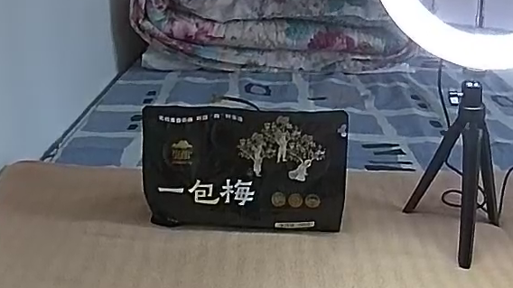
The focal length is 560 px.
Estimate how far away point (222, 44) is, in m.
1.331
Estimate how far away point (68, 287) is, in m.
0.548
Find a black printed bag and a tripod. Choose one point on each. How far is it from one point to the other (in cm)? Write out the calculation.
Black printed bag: pixel (215, 163), depth ~ 64.1 cm
Tripod: pixel (471, 123), depth ~ 59.5 cm
Difference across the image ~ 29.4 cm
Depth difference = 64.1 - 59.5 = 4.6 cm
Straight-line distance = sqrt(difference across the image**2 + depth difference**2) = sqrt(29.4**2 + 4.6**2) = 29.8 cm
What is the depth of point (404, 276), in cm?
57.5
